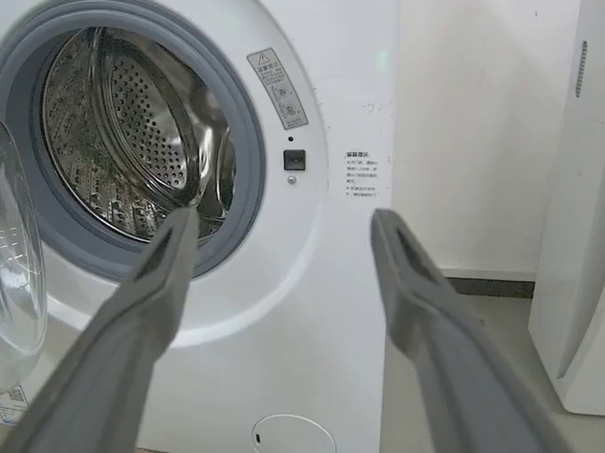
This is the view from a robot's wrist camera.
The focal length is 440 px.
Which object has the greater depth, the spot at [125, 63] or the spot at [566, 118]? the spot at [125, 63]
Compute the depth of the spot at [211, 365] in camera coordinates. [cm] A rough figure will do. roughly 57cm
Any idea how far the spot at [211, 365] is from the spot at [538, 209] (cm)? A rough figure will do. roughly 73cm
What's the distance from my viewpoint to the spot at [589, 160] (cm)? A rough figure will do. roughly 62cm
Give me the depth of the spot at [538, 209]. [cm] A rough figure will do. roughly 92cm
i need the depth for the spot at [250, 336]
[cm] A rough figure will do. roughly 54cm
So is the spot at [142, 126] further from the camera than 190cm, would you say? (yes/no) no
